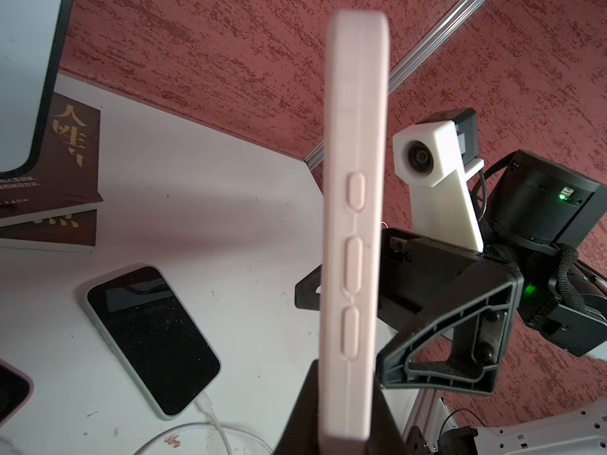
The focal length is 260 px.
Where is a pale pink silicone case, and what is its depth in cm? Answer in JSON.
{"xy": [356, 55], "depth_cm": 4.6}
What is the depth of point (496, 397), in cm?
66.3
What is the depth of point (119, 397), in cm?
23.5
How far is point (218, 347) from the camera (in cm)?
32.6
